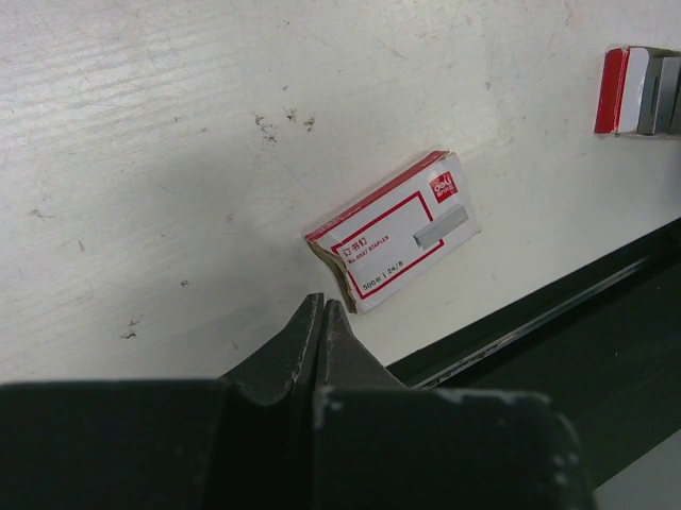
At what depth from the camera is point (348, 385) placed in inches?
2.96

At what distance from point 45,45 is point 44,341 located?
9.5cm

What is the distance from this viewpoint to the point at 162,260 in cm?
14.9

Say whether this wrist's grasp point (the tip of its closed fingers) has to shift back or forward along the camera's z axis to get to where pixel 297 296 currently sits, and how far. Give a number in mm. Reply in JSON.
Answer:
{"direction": "forward", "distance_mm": 22}

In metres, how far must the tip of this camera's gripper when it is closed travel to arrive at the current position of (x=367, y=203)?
0.045

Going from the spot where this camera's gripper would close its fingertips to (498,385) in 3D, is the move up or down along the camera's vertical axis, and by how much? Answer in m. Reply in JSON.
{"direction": "down", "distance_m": 0.051}

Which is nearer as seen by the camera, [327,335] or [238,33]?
[327,335]

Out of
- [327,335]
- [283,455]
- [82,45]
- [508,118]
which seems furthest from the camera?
[508,118]

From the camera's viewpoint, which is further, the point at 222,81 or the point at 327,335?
the point at 222,81

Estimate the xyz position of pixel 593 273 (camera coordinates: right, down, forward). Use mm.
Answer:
(144, 8, 234)

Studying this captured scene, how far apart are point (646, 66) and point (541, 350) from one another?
0.488ft

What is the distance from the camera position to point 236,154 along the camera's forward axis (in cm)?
14.9

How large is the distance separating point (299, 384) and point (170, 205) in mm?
97

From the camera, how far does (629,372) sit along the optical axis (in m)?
0.263

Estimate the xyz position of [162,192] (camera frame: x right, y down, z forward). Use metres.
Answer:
(-0.061, -0.023, 0.144)

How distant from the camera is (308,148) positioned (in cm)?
15.7

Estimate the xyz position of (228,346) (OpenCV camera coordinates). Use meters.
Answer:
(-0.044, 0.035, 0.166)

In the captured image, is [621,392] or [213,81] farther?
[621,392]

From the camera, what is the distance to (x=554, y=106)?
0.631ft

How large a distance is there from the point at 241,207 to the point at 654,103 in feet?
0.650

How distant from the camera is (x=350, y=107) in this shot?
0.522 feet

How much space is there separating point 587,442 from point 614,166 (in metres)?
0.174

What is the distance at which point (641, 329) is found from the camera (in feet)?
0.846

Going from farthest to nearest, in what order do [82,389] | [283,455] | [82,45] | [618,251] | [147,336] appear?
[618,251] → [147,336] → [82,45] → [283,455] → [82,389]

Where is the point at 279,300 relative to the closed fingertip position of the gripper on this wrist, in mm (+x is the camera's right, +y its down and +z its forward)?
(-19, -1, 19)

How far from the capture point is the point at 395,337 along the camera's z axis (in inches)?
7.60

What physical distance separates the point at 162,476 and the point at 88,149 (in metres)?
0.134
